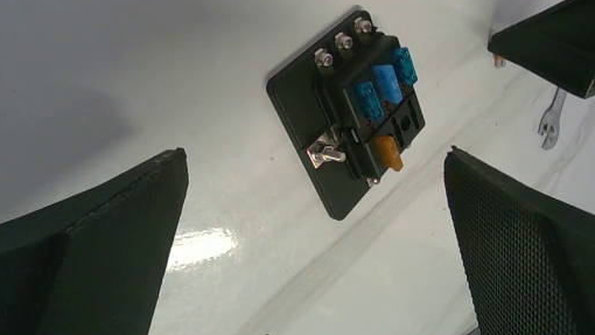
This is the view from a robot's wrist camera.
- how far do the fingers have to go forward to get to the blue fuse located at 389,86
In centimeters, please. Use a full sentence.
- Moving straight along its axis, the tool tip reaches the level of the blue fuse located at 389,86 after 5.1cm.
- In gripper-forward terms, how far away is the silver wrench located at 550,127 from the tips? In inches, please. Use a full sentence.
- The remaining forward travel before the fingers are even with the silver wrench located at 550,127 is 6.1in.
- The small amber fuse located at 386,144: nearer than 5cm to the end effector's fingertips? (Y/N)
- N
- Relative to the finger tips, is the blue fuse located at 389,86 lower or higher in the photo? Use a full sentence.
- The blue fuse located at 389,86 is higher in the photo.
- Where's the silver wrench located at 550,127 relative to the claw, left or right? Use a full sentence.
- With the gripper as reference, the silver wrench located at 550,127 sits to the right.
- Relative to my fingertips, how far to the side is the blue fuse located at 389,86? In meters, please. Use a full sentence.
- Seen from the wrist camera, the blue fuse located at 389,86 is offset from the fingertips by 0.039m to the right.
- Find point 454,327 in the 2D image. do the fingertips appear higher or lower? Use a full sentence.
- The fingertips are higher in the 2D image.
